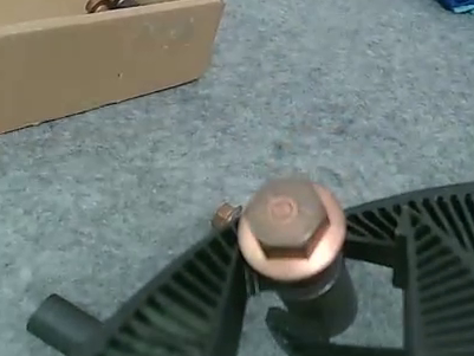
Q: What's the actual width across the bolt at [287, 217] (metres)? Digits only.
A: 0.015
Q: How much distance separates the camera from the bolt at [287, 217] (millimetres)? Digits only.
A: 105
